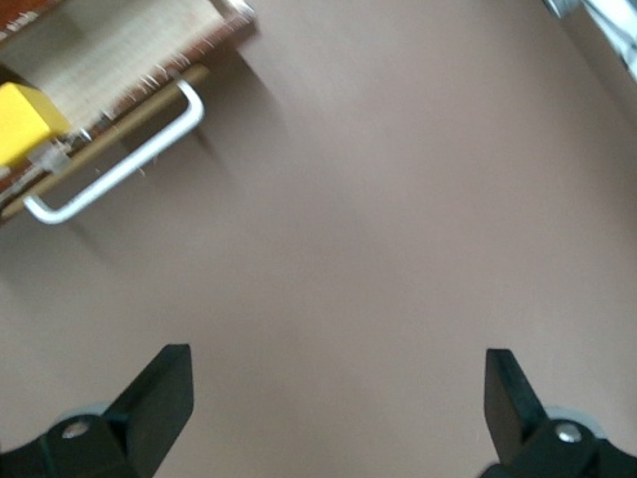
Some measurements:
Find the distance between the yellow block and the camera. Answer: The depth is 39.1 cm.
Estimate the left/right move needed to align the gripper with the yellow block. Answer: Close to 27.8 cm to the left.
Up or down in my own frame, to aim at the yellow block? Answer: Head up to aim at the yellow block.
